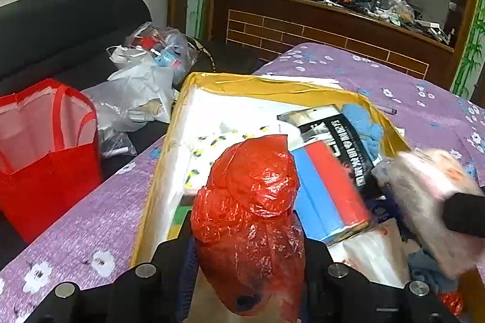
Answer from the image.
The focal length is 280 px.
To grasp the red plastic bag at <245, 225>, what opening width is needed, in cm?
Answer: 3.8
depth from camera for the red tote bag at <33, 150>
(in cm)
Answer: 46.4
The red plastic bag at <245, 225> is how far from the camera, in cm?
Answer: 9.0
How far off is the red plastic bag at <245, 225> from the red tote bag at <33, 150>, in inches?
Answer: 22.6
